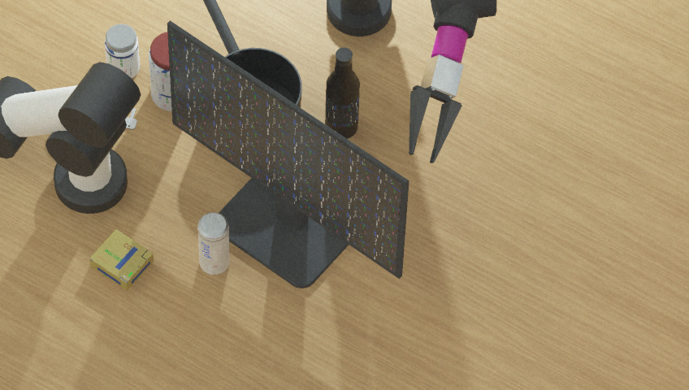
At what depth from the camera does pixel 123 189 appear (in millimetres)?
5307

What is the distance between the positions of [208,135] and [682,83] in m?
0.903

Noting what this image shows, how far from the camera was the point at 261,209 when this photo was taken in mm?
5309

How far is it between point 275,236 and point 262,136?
0.260 m

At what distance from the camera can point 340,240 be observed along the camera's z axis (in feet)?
17.319

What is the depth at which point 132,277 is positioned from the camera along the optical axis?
5.215 metres

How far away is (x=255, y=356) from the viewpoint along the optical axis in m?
5.165

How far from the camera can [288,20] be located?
553.4cm

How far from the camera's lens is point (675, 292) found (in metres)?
5.248

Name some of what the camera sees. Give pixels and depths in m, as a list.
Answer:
- can (214, 243): 5.150 m
- box (121, 259): 5.228 m

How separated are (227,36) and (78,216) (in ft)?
1.396

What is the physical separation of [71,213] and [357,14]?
655 millimetres

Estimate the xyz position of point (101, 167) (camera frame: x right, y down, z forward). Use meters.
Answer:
(-0.428, -0.048, 5.240)

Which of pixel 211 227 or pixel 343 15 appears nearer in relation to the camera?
pixel 211 227

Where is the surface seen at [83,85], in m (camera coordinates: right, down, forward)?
(-0.444, -0.186, 5.061)

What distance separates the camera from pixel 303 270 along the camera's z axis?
524.4cm

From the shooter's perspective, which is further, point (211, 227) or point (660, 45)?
point (660, 45)
